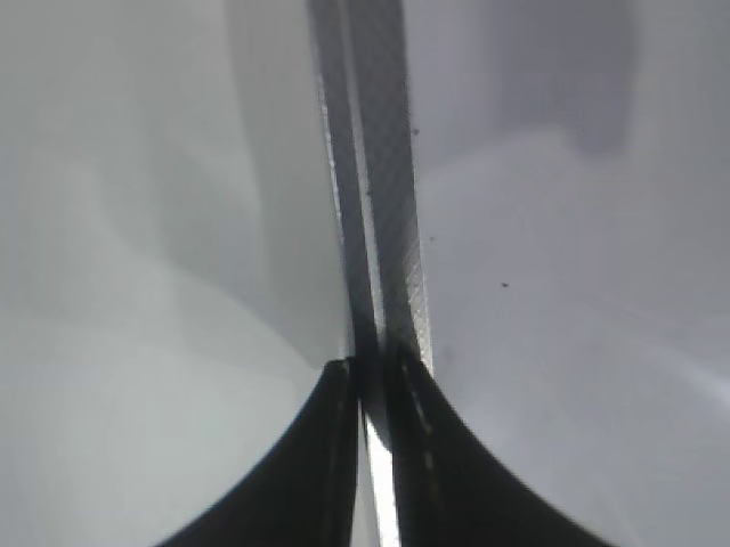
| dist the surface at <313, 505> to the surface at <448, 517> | 1.6 centimeters |
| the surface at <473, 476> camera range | 7.5 centimeters |
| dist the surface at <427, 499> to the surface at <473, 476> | 0.8 centimeters |
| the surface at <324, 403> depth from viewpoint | 9.5 centimeters |
